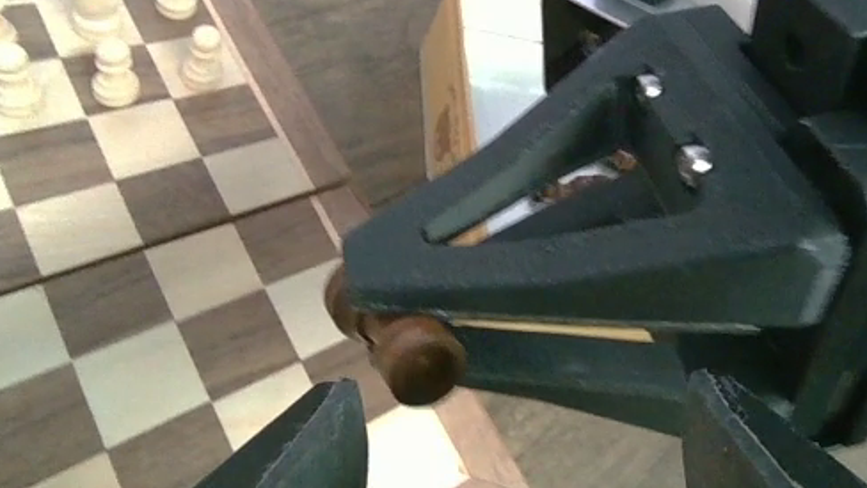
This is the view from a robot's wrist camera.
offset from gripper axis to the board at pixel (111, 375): 128 mm to the left and 77 mm down.
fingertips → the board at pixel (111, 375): 178 mm.
